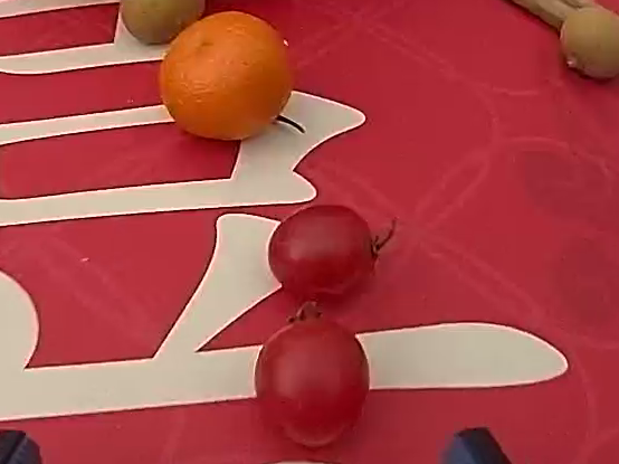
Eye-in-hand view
(1) If a photographer sorted just the red cherry tomato at <315, 366> and the kiwi at <160, 2> into near and far layers, would the red cherry tomato at <315, 366> go in the foreground or the background?
Solution: The foreground.
(2) To bring the red cherry tomato at <315, 366> into the middle of the view after focusing on the kiwi at <160, 2>, should I tell the operator to pan left or right?
Solution: Right.
